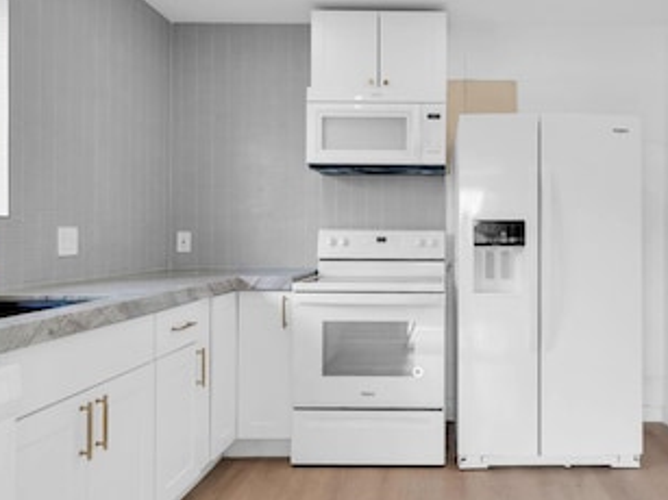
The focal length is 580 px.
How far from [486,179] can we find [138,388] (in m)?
1.67

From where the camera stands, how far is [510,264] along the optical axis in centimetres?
270

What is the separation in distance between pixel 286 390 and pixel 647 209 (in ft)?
7.43

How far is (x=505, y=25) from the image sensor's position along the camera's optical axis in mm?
3305

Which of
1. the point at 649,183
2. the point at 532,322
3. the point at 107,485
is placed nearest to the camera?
the point at 107,485

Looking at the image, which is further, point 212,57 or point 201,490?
point 212,57

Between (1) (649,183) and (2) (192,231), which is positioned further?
(2) (192,231)

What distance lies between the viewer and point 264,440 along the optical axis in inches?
118

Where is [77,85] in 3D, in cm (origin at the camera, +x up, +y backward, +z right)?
(73, -286, -108)

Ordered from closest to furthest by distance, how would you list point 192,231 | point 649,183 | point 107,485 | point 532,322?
point 107,485
point 532,322
point 649,183
point 192,231

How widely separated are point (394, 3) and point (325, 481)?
242 centimetres

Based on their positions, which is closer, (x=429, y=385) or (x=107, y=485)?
(x=107, y=485)

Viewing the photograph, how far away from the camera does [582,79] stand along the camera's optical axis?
323 cm

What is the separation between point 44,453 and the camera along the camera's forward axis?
165 cm

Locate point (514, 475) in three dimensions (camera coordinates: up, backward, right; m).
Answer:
(-1.05, -2.60, 0.85)

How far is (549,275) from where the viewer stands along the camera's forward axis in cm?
259

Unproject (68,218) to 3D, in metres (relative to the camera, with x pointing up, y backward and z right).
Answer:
(0.14, -2.81, -1.09)

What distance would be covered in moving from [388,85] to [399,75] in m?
0.08

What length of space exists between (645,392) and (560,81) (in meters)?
1.93

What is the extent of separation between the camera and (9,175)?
2.46 m

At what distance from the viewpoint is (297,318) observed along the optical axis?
2843 millimetres

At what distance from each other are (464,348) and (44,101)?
2.07 meters

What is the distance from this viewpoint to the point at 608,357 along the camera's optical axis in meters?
2.55
